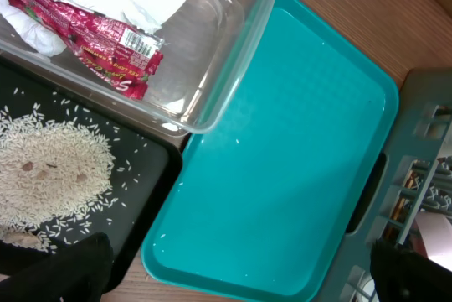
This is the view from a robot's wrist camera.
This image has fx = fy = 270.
The separation between the fingertips and the glossy printed snack wrapper at (118, 51) measures 25.4 cm.
To line the gripper up with the shallow black tray at (1, 258), it should move 25.7 cm to the left and 15.6 cm down.
The gap from the gripper tips to the teal tray at (246, 233) is around 31.8 cm.
Projected onto the approach axis, the distance from the fingertips to the shallow black tray at (1, 258) comes to 13.6 cm.
